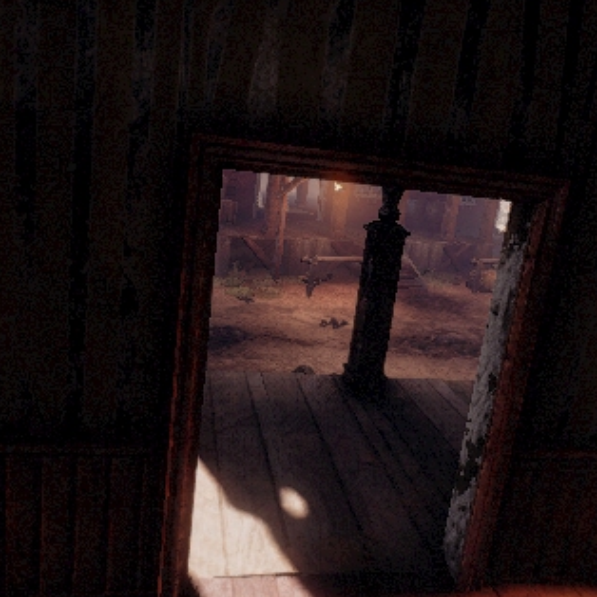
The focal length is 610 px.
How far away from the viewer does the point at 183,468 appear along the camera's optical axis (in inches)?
115

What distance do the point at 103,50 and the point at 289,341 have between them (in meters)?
8.23

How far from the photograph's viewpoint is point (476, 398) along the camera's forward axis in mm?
3411

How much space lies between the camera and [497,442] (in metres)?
3.21

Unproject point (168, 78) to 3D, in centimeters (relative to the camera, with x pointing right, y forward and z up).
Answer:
(-54, 253, 92)

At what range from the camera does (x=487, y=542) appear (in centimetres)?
337

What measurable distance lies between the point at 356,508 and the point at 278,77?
2812 mm

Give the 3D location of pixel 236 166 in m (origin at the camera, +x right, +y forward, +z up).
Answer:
(-0.26, 2.60, 0.57)

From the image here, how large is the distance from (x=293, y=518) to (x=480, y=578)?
1163 mm

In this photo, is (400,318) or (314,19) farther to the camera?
(400,318)

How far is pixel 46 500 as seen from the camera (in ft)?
9.51

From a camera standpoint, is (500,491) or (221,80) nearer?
(221,80)

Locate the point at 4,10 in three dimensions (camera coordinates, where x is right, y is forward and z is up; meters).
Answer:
(-1.14, 2.37, 1.12)

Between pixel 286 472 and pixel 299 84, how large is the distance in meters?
2.82

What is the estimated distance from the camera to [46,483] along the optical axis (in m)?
2.88

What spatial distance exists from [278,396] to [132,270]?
321 cm

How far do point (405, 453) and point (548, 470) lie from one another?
65.8 inches

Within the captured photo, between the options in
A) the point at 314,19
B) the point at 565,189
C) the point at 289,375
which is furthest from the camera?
the point at 289,375

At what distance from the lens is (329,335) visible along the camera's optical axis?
11.0 meters

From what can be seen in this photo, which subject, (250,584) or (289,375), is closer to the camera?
(250,584)

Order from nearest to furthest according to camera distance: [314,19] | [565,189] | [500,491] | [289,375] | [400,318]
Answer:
[314,19]
[565,189]
[500,491]
[289,375]
[400,318]

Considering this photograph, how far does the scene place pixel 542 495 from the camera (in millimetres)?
3415

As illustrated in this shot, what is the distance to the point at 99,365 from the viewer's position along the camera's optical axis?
9.22ft
